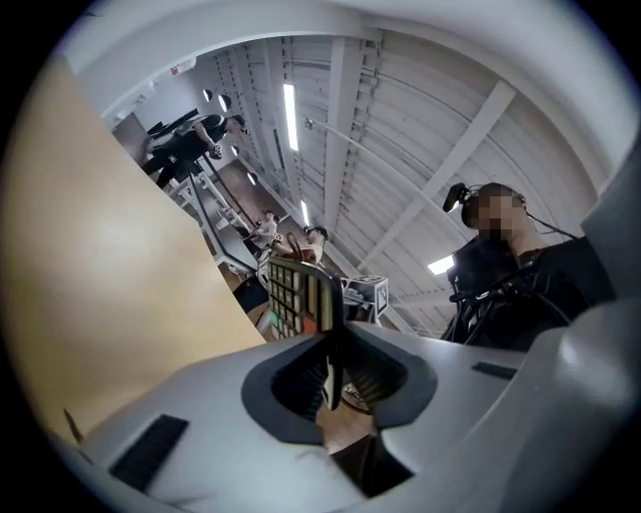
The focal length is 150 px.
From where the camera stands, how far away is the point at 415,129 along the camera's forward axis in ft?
4.468

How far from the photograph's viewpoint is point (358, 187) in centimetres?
300.1

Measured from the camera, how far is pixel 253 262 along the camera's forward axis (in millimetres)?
1456

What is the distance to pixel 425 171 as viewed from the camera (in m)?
1.654

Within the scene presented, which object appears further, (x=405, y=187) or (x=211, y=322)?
(x=405, y=187)

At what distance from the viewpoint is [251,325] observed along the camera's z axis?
53.8 centimetres

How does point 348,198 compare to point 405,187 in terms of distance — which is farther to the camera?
point 348,198

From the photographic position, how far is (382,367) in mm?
67

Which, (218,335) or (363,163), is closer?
(218,335)

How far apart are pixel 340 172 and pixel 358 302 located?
3.155 metres

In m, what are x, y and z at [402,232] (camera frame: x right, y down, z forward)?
(1.346, -0.386, 2.757)

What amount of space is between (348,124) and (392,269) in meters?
3.210

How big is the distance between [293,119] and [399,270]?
3772 mm

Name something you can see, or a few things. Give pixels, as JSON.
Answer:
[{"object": "calculator", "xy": [300, 296]}]

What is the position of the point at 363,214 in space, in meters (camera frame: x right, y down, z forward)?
(0.730, -0.912, 3.515)

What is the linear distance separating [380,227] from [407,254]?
85.5 centimetres

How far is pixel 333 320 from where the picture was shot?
0.101m

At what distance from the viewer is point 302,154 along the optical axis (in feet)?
11.163
